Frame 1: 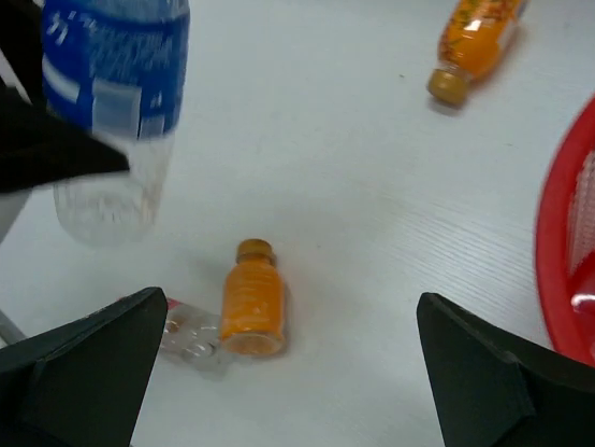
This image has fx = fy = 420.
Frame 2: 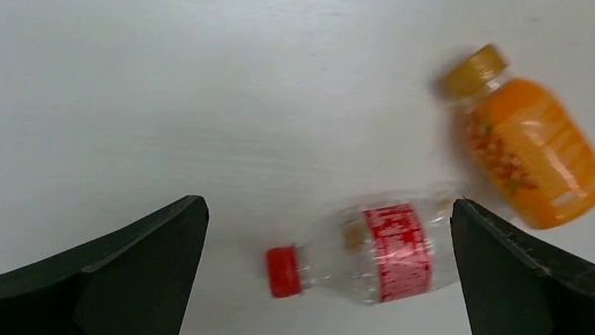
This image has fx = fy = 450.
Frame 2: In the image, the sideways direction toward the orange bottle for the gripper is right.
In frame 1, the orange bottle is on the right.
